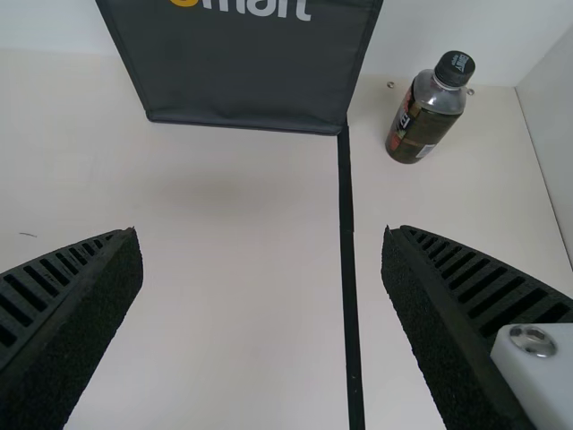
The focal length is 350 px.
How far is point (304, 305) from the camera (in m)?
0.43
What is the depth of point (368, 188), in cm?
50.5
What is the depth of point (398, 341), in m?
0.42
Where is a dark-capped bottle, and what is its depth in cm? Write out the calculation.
Pixel: (428, 112)
Edges: (404, 163), (460, 52)
Span in the image = √((460 − 404)² + (163 − 52)²) = 124 px
Physical span ≈ 16.5 cm
Distance from the camera = focal length × physical span / span in the image = 350 × 16.5 / 124 = 46.6 cm
